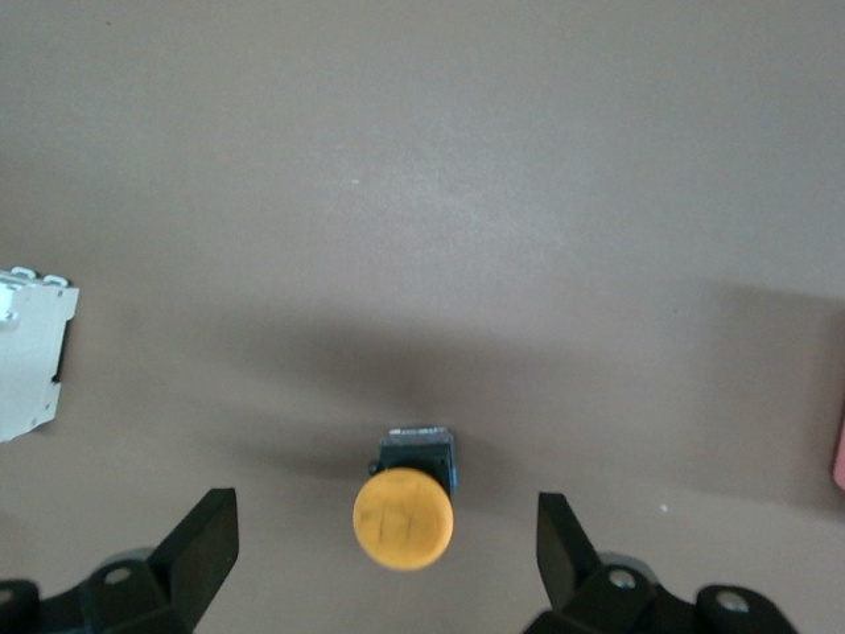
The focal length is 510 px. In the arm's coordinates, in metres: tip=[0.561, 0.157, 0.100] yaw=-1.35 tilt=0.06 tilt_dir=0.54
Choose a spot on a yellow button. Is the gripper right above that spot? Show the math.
Yellow button: pixel (403, 517)
Going straight down, the gripper lands at: (398, 468)
Offset right in the image ≈ 0.002 m
Offset up in the image ≈ -0.018 m
Image right, in the arm's axes = (cos(yaw), sin(yaw)) = (cos(-1.35), sin(-1.35)) = (0.219, -0.976)
Image up, in the arm's axes = (-sin(yaw), cos(yaw)) = (0.976, 0.219)
Move = offset right × image right + offset up × image up = 0.002 × (0.219, -0.976) + (-0.018) × (0.976, 0.219) = (-0.017, -0.006) m
New position = tip + move = (0.561, 0.157) + (-0.017, -0.006) = (0.544, 0.151) m
Length of the move = √((-0.017)² + (-0.006)²) = 0.018 m
Lined up (within 0.02 m)? 0.018 < 0.02, so yes
